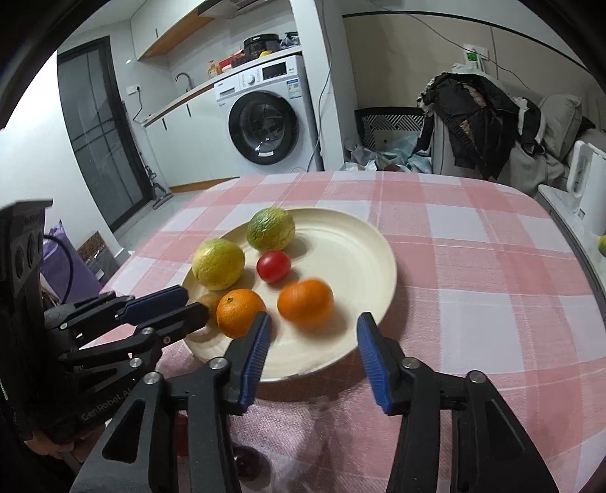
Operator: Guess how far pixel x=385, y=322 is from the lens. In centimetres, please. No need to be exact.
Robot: 18
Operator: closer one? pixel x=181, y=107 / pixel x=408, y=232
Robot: pixel x=408, y=232
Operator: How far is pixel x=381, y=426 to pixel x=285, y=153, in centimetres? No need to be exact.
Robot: 176
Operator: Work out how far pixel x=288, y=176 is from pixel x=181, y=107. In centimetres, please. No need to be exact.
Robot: 232
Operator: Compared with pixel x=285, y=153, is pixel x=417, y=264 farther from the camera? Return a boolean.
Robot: False
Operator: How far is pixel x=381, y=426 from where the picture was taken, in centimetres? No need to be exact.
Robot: 12
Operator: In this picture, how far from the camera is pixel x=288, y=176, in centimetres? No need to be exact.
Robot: 46
